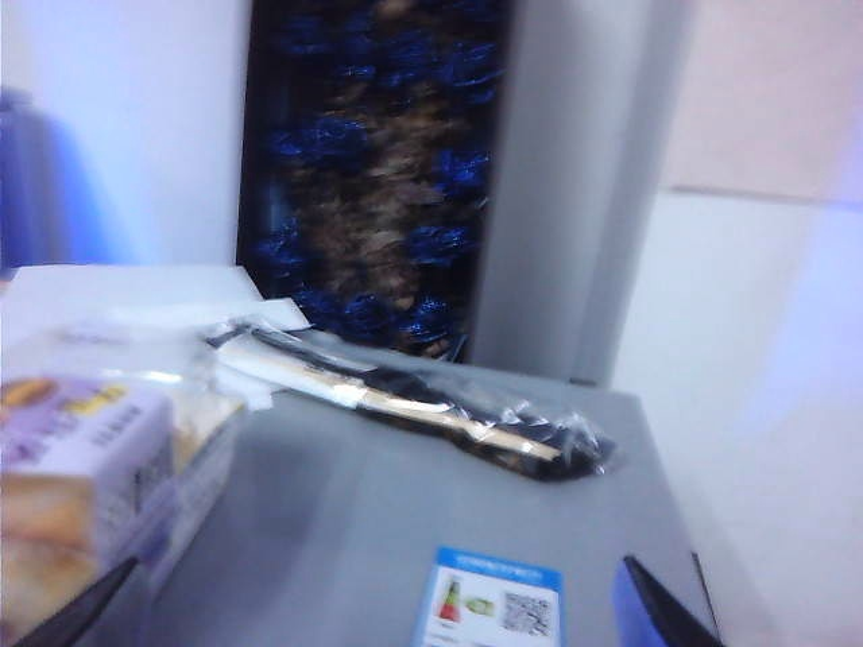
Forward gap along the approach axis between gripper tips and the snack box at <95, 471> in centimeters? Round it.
4 centimetres
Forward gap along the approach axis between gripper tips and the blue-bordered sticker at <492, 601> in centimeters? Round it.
7 centimetres
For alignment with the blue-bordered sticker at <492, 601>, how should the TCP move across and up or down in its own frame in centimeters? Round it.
Right: 3 centimetres, down: 11 centimetres
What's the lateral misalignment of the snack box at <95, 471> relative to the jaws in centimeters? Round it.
Left: 7 centimetres
